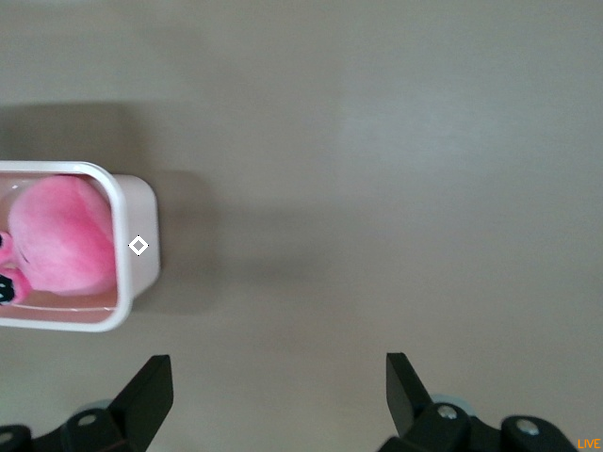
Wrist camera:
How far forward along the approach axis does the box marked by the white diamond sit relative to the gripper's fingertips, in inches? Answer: 14.2
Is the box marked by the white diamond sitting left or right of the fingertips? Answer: left
